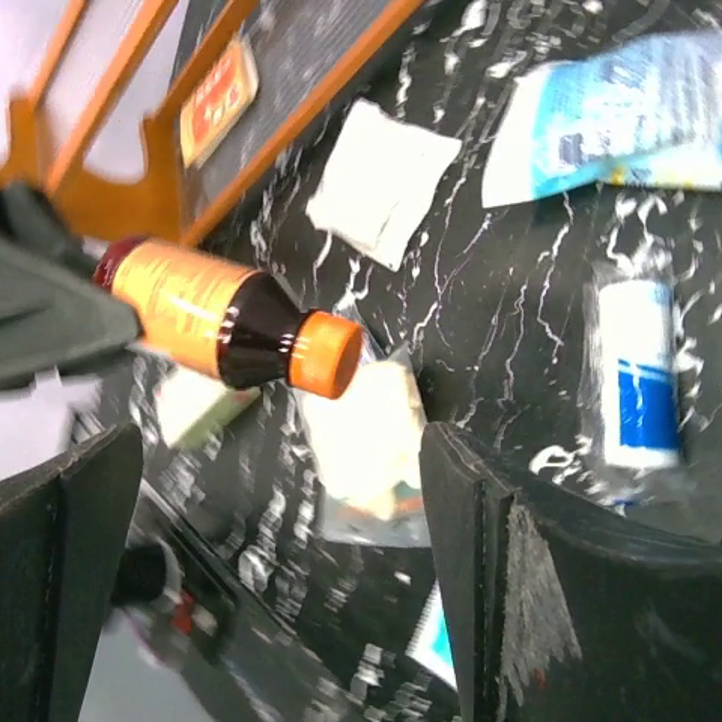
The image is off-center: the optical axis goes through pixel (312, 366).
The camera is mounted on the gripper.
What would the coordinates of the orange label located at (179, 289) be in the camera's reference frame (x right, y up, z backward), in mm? -46, 27, -207
